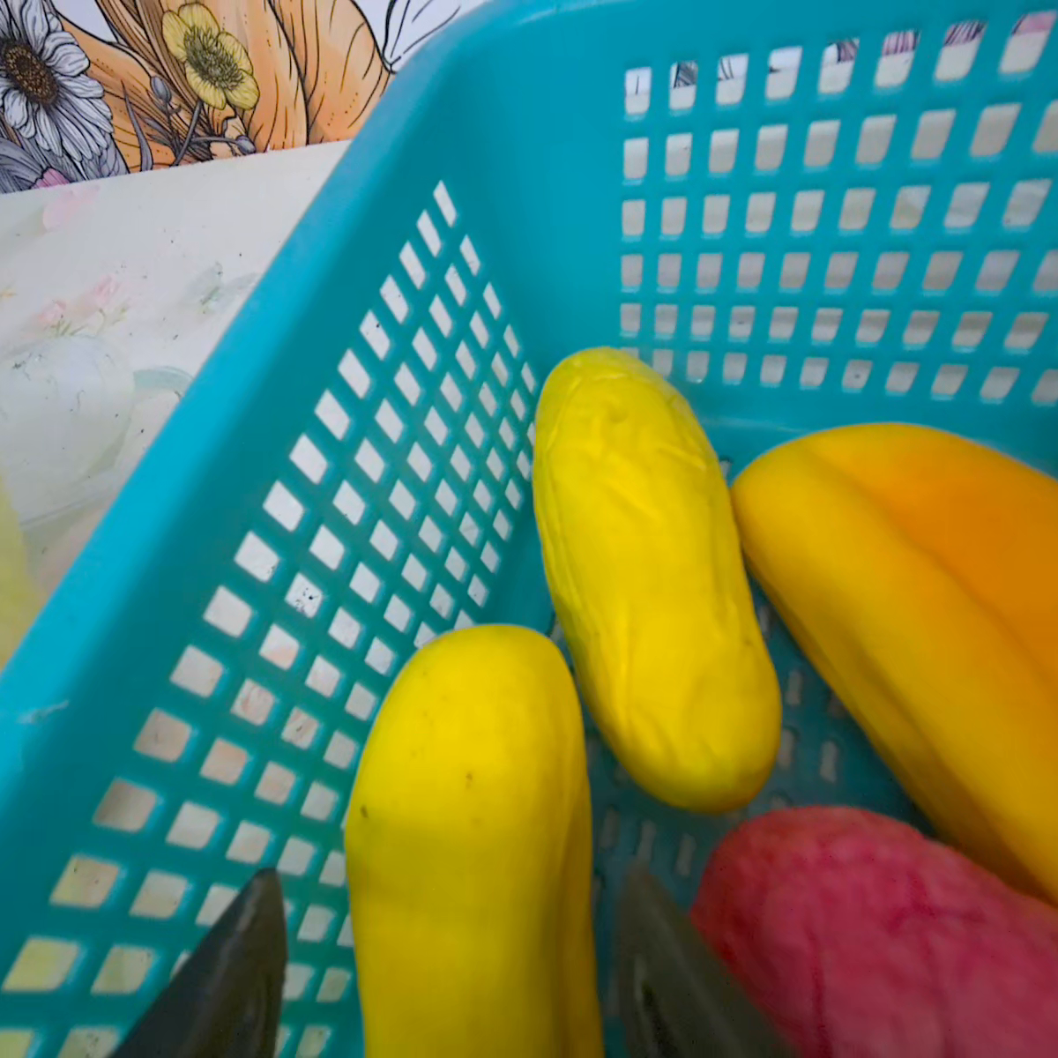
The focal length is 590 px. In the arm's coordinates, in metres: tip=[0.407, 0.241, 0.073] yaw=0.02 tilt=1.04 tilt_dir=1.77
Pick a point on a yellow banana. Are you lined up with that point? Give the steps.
Yellow banana: at (471, 825)
Spot straight below the gripper: (450, 901)
Gap right in the picture ≈ 0.003 m
Gap up in the picture ≈ 0.011 m
Picture right, in the arm's axes = (cos(yaw), sin(yaw)) = (cos(0.02), sin(0.02)) = (1.000, 0.020)
Picture up, in the arm's axes = (-sin(yaw), cos(yaw)) = (-0.020, 1.000)
Move = gap right × picture right + gap up × picture up = 0.003 × (1.000, 0.020) + 0.011 × (-0.020, 1.000) = (0.003, 0.011) m
Target = tip + move = (0.407, 0.241) + (0.003, 0.011) = (0.410, 0.252) m
Length of the move = √(0.003² + 0.011²) = 0.011 m
Lined up (within 0.02 m)? 0.011 < 0.02, so yes
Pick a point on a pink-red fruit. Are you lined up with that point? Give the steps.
Pink-red fruit: at (903, 935)
Spot straight below the gripper: (450, 901)
Gap right in the picture ≈ 0.063 m
Gap up in the picture ≈ -0.005 m
Picture right, in the arm's axes = (cos(yaw), sin(yaw)) = (cos(0.02), sin(0.02)) = (1.000, 0.020)
Picture up, in the arm's axes = (-sin(yaw), cos(yaw)) = (-0.020, 1.000)
Move = gap right × picture right + gap up × picture up = 0.063 × (1.000, 0.020) + (-0.005) × (-0.020, 1.000) = (0.063, -0.004) m
Target = tip + move = (0.407, 0.241) + (0.063, -0.004) = (0.470, 0.237) m
Length of the move = √(0.063² + (-0.004)²) = 0.063 m
Lined up (within 0.02 m)? 0.063 ≥ 0.02, so no
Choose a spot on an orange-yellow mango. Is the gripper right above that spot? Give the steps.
Orange-yellow mango: at (1039, 642)
Spot straight below the gripper: (450, 901)
Gap right in the picture ≈ 0.102 m
Gap up in the picture ≈ 0.034 m
Picture right, in the arm's axes = (cos(yaw), sin(yaw)) = (cos(0.02), sin(0.02)) = (1.000, 0.020)
Picture up, in the arm's axes = (-sin(yaw), cos(yaw)) = (-0.020, 1.000)
Move = gap right × picture right + gap up × picture up = 0.102 × (1.000, 0.020) + 0.034 × (-0.020, 1.000) = (0.101, 0.036) m
Target = tip + move = (0.407, 0.241) + (0.101, 0.036) = (0.508, 0.277) m
Length of the move = √(0.101² + 0.036²) = 0.107 m
Lined up (within 0.02 m)? 0.107 ≥ 0.02, so no
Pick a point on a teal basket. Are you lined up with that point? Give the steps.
Teal basket: at (261, 512)
Spot straight below the gripper: (450, 901)
Gap right in the picture ≈ -0.026 m
Gap up in the picture ≈ 0.057 m
Picture right, in the arm's axes = (cos(yaw), sin(yaw)) = (cos(0.02), sin(0.02)) = (1.000, 0.020)
Picture up, in the arm's axes = (-sin(yaw), cos(yaw)) = (-0.020, 1.000)
Move = gap right × picture right + gap up × picture up = -0.026 × (1.000, 0.020) + 0.057 × (-0.020, 1.000) = (-0.027, 0.056) m
Target = tip + move = (0.407, 0.241) + (-0.027, 0.056) = (0.380, 0.297) m
Length of the move = √((-0.027)² + 0.056²) = 0.062 m
Lined up (within 0.02 m)? 0.062 ≥ 0.02, so no
